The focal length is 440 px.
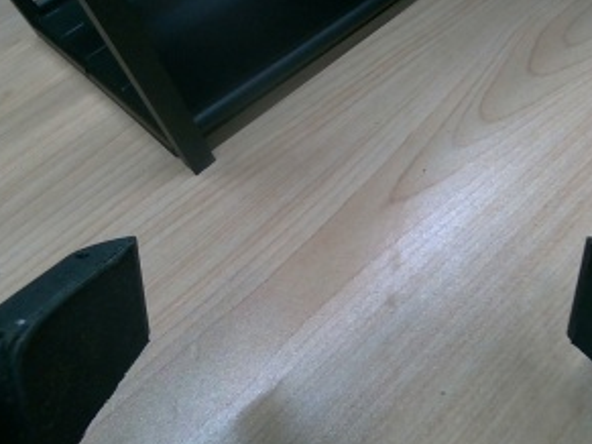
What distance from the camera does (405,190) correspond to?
0.200 metres

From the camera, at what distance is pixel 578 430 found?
12.9 centimetres

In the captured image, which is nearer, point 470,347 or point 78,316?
point 78,316

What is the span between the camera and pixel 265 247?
20.1 cm

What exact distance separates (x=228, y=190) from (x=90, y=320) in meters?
0.156

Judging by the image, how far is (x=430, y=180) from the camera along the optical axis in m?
0.200

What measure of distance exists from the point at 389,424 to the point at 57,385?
0.110 meters

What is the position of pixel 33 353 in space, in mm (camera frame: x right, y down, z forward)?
(-37, 19, 63)

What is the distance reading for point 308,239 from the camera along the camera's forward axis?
0.197 m

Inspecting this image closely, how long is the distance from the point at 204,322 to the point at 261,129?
11.6 cm

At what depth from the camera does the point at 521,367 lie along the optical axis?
144 mm

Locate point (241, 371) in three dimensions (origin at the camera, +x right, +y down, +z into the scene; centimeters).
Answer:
(-2.1, 5.7, 16.8)

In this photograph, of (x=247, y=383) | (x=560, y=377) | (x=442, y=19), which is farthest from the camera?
(x=442, y=19)

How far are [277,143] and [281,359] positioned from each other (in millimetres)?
120

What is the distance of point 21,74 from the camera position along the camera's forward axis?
1.173ft

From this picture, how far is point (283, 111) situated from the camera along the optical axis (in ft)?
0.838

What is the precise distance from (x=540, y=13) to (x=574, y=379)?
0.705 feet

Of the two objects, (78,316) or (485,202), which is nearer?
(78,316)

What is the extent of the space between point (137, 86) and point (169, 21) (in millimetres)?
143

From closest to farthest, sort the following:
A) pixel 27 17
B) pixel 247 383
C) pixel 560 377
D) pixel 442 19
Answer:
pixel 560 377 → pixel 247 383 → pixel 442 19 → pixel 27 17

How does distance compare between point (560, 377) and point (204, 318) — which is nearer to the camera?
point (560, 377)

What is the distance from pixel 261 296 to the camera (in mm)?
186

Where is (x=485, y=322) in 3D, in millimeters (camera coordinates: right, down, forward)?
(68, 36, 156)
